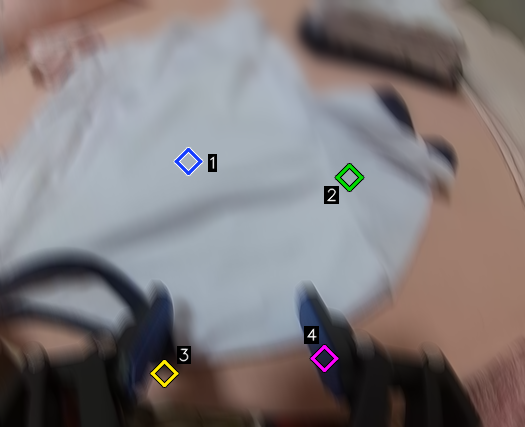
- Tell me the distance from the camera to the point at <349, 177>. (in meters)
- 0.169 metres
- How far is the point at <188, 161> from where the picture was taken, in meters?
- 0.172 metres
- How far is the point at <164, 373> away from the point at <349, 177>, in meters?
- 0.170 metres
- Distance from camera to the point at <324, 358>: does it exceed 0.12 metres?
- no
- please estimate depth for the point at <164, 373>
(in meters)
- 0.120 metres
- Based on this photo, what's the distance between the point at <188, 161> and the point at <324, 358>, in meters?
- 0.148 metres
